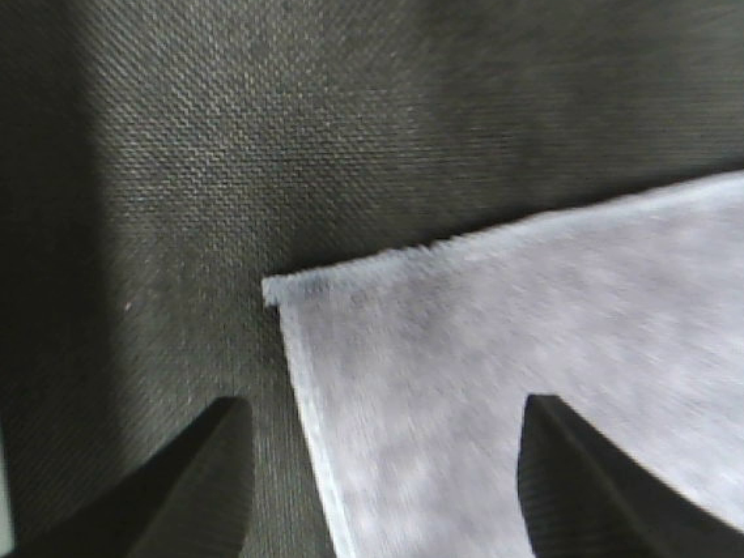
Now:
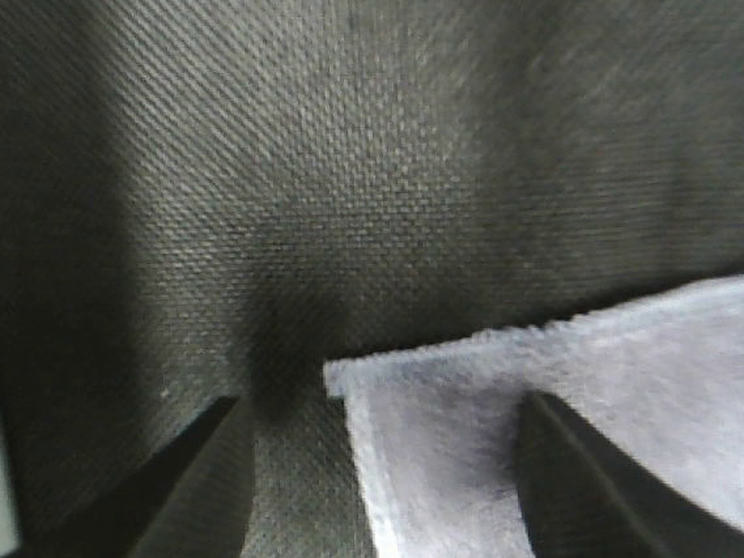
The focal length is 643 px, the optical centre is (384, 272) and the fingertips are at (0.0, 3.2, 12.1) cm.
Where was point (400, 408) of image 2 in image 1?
[322, 311]
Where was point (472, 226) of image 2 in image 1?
[378, 170]
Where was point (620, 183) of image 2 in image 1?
[487, 139]
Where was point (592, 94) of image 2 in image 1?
[467, 71]
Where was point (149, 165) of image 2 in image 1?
[118, 116]
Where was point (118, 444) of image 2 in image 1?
[87, 351]
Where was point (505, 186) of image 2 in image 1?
[404, 139]
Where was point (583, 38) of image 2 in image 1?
[459, 28]
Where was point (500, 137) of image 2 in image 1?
[400, 101]
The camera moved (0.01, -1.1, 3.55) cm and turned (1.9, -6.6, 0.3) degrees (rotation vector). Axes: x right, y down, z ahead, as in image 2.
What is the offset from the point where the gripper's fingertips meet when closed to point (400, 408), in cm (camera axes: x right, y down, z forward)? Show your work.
Match in image 1: (322, 311)
Lens distortion: small
Corrected for the turn = (322, 311) rotated by (-1.9, 6.6, -0.3) degrees = (396, 332)
Parallax in y = 332 - 408 = -76 px
Pixels from centre = 332 - 272 = 60 px
Depth = (focal length * move down - pixels from centre * move ahead) / parallax = (643 * (-1.1) - 60 * 3.55) / (-76) = (-707.3 - 213) / (-76) = -920.3 / (-76) = 12.1 cm
Right of the camera = (x - centre x) * depth / focal length = (400 - 384) * 12.1 / 643 = 0.3 cm
Down from the camera = (y - centre y) * depth / focal length = (408 - 272) * 12.1 / 643 = 2.6 cm
Offset = (right, down, depth) - fingertips = (0.3, 2.6, 12.1) - (0.0, 3.2, 12.1) = (0.3, -0.6, 0.0) cm
Would the fingertips close on that exact spot? yes
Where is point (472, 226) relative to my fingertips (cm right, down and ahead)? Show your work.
Match in image 1: (378, 170)
Lens distortion: small
Corrected for the turn = (378, 170) rotated by (-1.9, 6.6, -0.3) degrees = (452, 191)
Parallax in y = 191 - 226 = -35 px
Pixels from centre = 191 - 272 = -81 px
Depth = (focal length * move down - pixels from centre * move ahead) / parallax = (643 * (-1.1) - (-81) * 3.55) / (-35) = (-707.3 - (-287.55)) / (-35) = -419.75 / (-35) = 12.0 cm
Right of the camera = (x - centre x) * depth / focal length = (472 - 384) * 12.0 / 643 = 1.6 cm
Down from the camera = (y - centre y) * depth / focal length = (226 - 272) * 12.0 / 643 = -0.9 cm
Offset = (right, down, depth) - fingertips = (1.6, -0.9, 12.0) - (0.0, 3.2, 12.1) = (1.6, -4.1, -0.1) cm
Would the fingertips close on that exact spot? no
